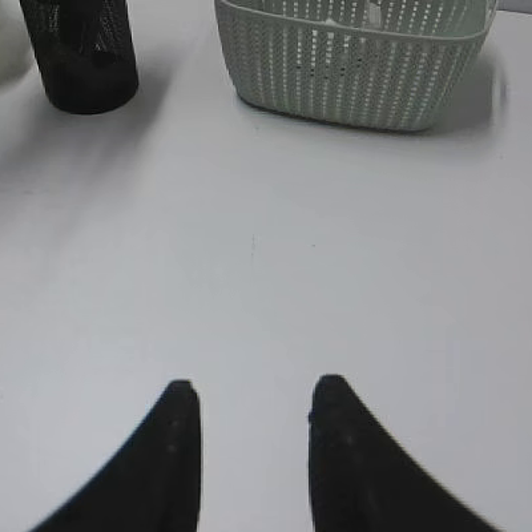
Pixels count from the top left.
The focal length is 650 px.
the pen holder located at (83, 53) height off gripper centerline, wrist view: up by 4 cm
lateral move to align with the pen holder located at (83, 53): left by 12 cm
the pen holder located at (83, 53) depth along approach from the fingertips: 41 cm
